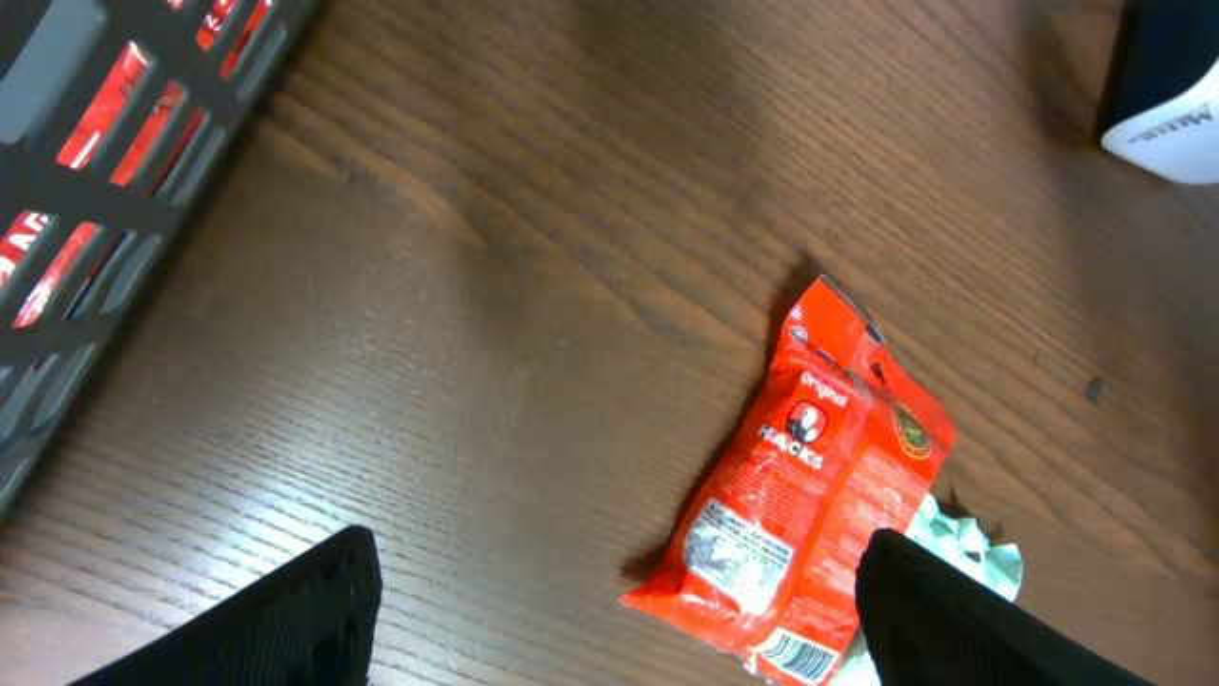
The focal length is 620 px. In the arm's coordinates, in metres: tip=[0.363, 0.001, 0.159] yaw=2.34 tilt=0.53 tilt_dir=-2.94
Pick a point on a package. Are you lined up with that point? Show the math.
Package: at (120, 82)
Where the gripper would land: (490, 418)
Error right in the picture ≈ -0.081 m
Error up in the picture ≈ 0.081 m
Picture right, in the arm's axes = (cos(yaw), sin(yaw)) = (cos(2.34), sin(2.34)) = (-0.696, 0.718)
Picture up, in the arm's axes = (-sin(yaw), cos(yaw)) = (-0.718, -0.696)
Move = error right × picture right + error up × picture up = -0.081 × (-0.696, 0.718) + 0.081 × (-0.718, -0.696) = (-0.002, -0.115) m
New position = tip + move = (0.363, 0.001) + (-0.002, -0.115) = (0.361, -0.114) m
Length of the move = √((-0.002)² + (-0.115)²) = 0.115 m
Lined up (within 0.02 m)? 0.115 ≥ 0.02, so no
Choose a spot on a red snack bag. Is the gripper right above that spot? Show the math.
Red snack bag: at (840, 448)
Where the gripper would land: (490, 418)
Error right in the picture ≈ 0.144 m
Error up in the picture ≈ -0.014 m
Picture right, in the arm's axes = (cos(yaw), sin(yaw)) = (cos(2.34), sin(2.34)) = (-0.696, 0.718)
Picture up, in the arm's axes = (-sin(yaw), cos(yaw)) = (-0.718, -0.696)
Move = error right × picture right + error up × picture up = 0.144 × (-0.696, 0.718) + (-0.014) × (-0.718, -0.696) = (-0.090, 0.113) m
New position = tip + move = (0.363, 0.001) + (-0.090, 0.113) = (0.273, 0.114) m
Length of the move = √((-0.090)² + 0.113²) = 0.144 m
Lined up (within 0.02 m)? 0.144 ≥ 0.02, so no
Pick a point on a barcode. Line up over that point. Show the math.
Barcode: at (793, 654)
Where the gripper would land: (490, 418)
Error right in the picture ≈ 0.127 m
Error up in the picture ≈ -0.105 m
Picture right, in the arm's axes = (cos(yaw), sin(yaw)) = (cos(2.34), sin(2.34)) = (-0.696, 0.718)
Picture up, in the arm's axes = (-sin(yaw), cos(yaw)) = (-0.718, -0.696)
Move = error right × picture right + error up × picture up = 0.127 × (-0.696, 0.718) + (-0.105) × (-0.718, -0.696) = (-0.013, 0.164) m
New position = tip + move = (0.363, 0.001) + (-0.013, 0.164) = (0.350, 0.165) m
Length of the move = √((-0.013)² + 0.164²) = 0.165 m
Lined up before moving (within 0.02 m)? 0.165 ≥ 0.02, so no
